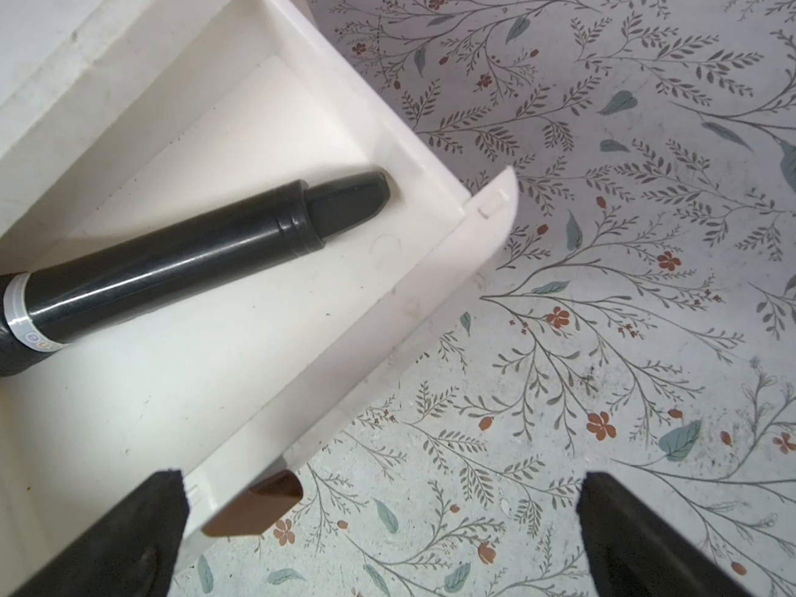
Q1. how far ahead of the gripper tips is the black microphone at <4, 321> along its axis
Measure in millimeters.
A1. Around 87 millimeters

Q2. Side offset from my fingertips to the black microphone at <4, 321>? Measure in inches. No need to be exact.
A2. 7 inches left

